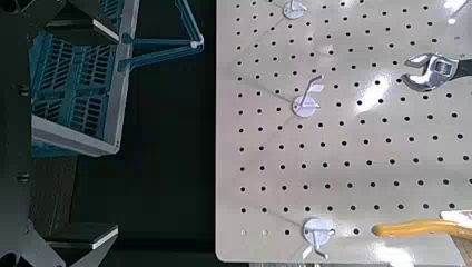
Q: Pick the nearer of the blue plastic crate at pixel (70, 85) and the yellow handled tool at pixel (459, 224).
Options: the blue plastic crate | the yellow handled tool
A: the yellow handled tool
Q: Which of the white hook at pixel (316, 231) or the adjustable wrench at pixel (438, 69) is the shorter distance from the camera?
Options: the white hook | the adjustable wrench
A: the adjustable wrench
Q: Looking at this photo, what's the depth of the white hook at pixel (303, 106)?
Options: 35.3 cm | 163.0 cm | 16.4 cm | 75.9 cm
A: 35.3 cm
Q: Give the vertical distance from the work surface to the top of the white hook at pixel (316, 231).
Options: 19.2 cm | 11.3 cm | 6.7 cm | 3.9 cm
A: 6.7 cm
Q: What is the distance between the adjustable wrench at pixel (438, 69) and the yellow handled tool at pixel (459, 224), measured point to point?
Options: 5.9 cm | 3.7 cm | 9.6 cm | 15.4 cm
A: 15.4 cm
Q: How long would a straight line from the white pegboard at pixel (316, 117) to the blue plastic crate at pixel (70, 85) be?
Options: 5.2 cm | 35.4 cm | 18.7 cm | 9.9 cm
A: 35.4 cm
